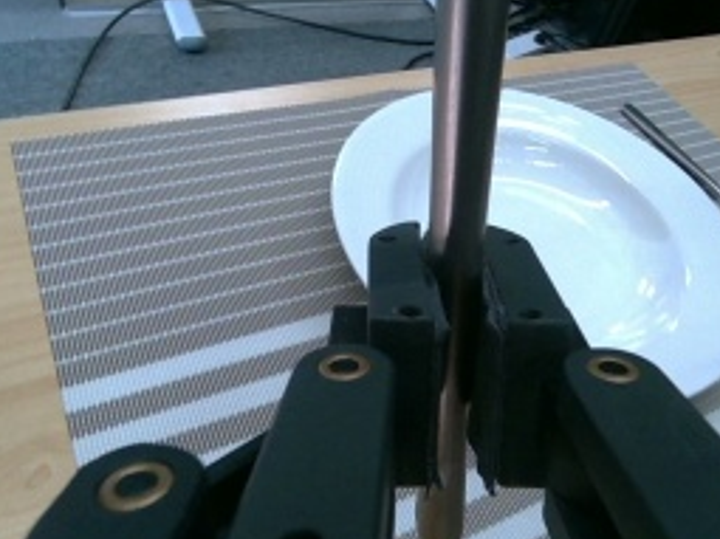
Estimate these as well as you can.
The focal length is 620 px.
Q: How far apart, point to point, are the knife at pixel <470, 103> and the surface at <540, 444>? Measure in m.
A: 0.046 metres
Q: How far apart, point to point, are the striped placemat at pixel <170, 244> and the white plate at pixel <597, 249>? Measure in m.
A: 0.219 metres
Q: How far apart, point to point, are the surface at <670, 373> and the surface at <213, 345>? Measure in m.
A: 0.192 metres
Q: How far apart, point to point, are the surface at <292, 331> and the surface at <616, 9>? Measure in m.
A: 1.504 metres
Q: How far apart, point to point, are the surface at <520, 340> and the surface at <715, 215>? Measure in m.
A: 0.295 metres
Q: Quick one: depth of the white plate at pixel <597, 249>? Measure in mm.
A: 324 millimetres
